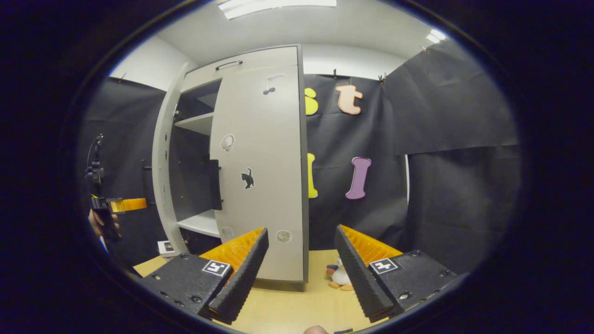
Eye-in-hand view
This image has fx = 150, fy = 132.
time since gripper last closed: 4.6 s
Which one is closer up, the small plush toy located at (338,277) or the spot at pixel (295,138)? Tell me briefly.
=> The spot at pixel (295,138) sits closer.
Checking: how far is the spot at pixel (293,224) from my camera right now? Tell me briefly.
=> 38.7 cm from the camera.
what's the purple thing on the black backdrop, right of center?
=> a purple letter, like an l or I
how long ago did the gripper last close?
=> The gripper last closed 4.6 s ago.
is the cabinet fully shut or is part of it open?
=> Part of it is open, with the shelves on its left side exposed.
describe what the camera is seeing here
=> A fisheye view from a gripper with two dark jaws facing a light grey cabinet on a wooden surface, with black sheeting and colourful letters behind it.
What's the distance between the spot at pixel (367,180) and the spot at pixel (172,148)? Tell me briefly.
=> About 104.1 cm apart.
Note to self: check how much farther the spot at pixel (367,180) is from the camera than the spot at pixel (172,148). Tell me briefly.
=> 46.5 cm more distance.
